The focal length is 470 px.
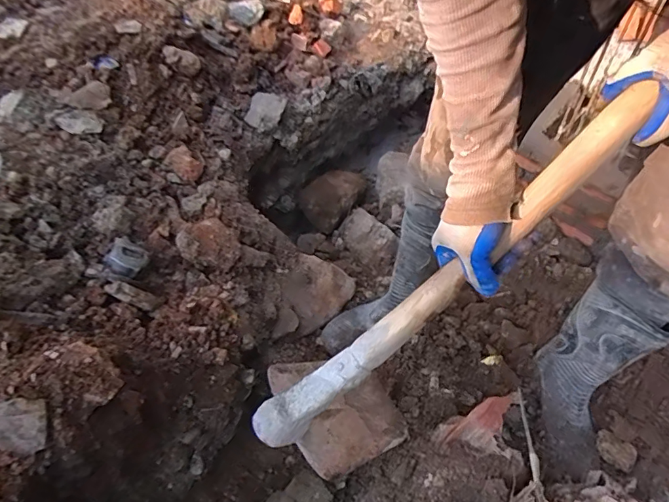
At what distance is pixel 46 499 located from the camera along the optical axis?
1.763ft

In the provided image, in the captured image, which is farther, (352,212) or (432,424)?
(352,212)

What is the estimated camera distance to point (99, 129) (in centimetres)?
95.6

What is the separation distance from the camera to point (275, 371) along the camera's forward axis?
650 mm

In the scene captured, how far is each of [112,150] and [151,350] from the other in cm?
44.8

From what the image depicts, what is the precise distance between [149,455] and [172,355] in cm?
13.3

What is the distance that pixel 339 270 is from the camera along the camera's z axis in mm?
1005

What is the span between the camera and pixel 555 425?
0.789 meters

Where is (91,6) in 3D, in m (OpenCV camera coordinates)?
(-0.546, -0.552, 1.086)

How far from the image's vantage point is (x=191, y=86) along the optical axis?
104.1 cm

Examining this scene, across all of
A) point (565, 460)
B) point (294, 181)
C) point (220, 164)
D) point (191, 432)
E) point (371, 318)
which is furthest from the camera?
point (294, 181)

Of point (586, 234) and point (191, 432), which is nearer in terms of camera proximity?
point (191, 432)

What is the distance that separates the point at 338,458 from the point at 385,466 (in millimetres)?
105

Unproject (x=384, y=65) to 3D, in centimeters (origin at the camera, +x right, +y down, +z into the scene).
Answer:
(14.0, -51.7, 129.1)

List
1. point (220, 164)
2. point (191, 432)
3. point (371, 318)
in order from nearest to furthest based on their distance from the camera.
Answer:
point (191, 432) < point (371, 318) < point (220, 164)

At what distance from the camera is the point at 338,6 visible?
1.442 m

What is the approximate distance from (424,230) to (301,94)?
58.7 cm

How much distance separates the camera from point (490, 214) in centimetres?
45.0

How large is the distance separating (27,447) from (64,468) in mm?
49

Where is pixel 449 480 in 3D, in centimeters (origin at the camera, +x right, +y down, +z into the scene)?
(15.8, 31.5, 63.3)

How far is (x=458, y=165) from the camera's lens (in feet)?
1.483

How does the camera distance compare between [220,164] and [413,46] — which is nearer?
[220,164]

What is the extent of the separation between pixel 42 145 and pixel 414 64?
94.8cm
